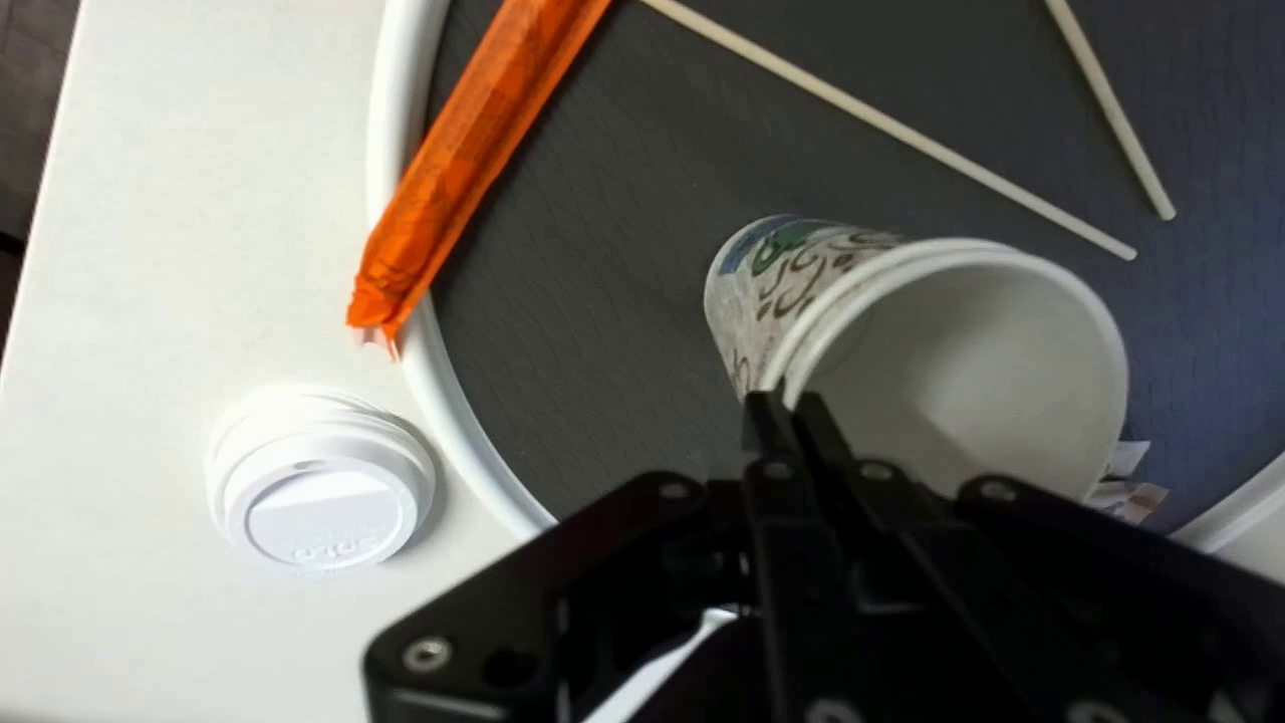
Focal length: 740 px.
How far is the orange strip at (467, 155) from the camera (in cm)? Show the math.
True span ≈ 2.5 cm
Opposite edges: (430, 131), (497, 174)
Span in the image = sqrt((497 - 430)^2 + (174 - 131)^2) = 80 px
Depth = focal length * true span / span in the image = 740 * 2.5 / 80 = 23.1 cm
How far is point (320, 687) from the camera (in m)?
0.411
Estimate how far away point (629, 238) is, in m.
0.272
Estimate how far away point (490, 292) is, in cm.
27.7
